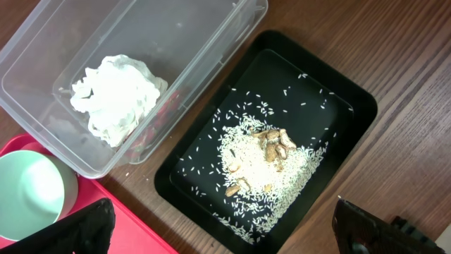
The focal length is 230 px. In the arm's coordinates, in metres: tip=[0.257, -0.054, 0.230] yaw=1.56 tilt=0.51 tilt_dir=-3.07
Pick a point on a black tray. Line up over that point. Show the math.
Black tray: pixel (276, 60)
Where the gripper would land: (231, 164)
Offset right in the picture: about 0.066 m
Offset up in the picture: about 0.152 m
Picture right, in the arm's axes = (cos(yaw), sin(yaw)) = (cos(1.56), sin(1.56)) = (0.011, 1.000)
Picture up, in the arm's axes = (-sin(yaw), cos(yaw)) = (-1.000, 0.011)
Move = offset right * picture right + offset up * picture up = 0.066 * (0.011, 1.000) + 0.152 * (-1.000, 0.011) = (-0.151, 0.068) m
New position = tip + move = (0.257, -0.054) + (-0.151, 0.068) = (0.106, 0.014) m
Length of the move = sqrt((-0.151)^2 + 0.068^2) = 0.166 m
Lined up to begin with (within 0.02 m)? 0.166 >= 0.02, so no
